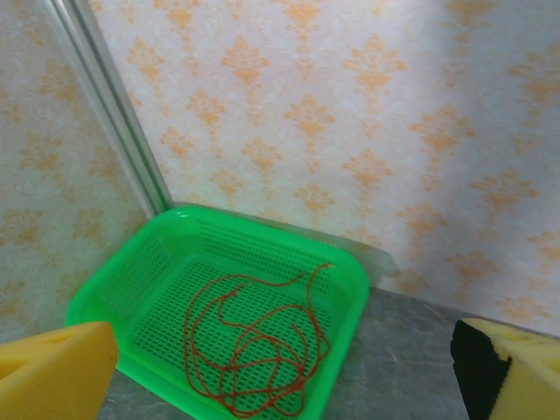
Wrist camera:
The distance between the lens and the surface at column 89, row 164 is 19.4 in.
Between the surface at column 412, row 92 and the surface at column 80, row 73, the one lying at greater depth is the surface at column 80, row 73.
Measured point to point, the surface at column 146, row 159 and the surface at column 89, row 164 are 3.5 in apart.
